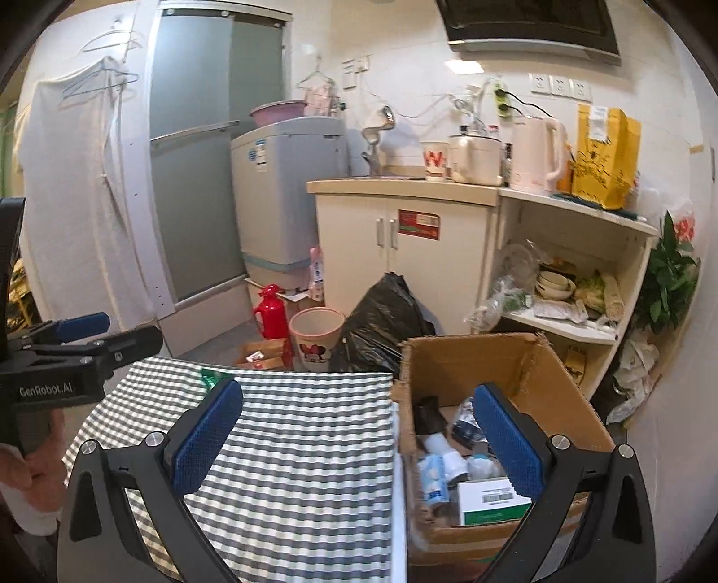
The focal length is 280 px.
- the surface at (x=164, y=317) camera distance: 119.5cm
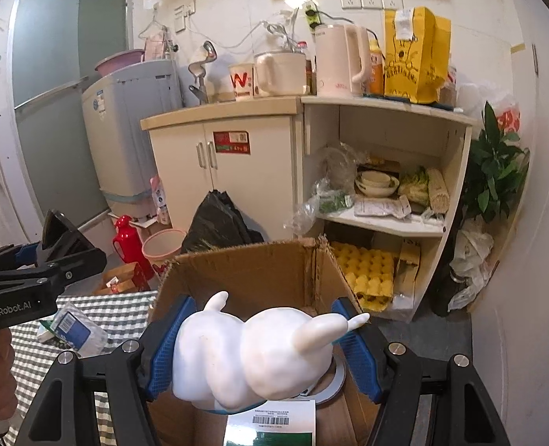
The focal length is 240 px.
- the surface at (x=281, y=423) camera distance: 18.1cm
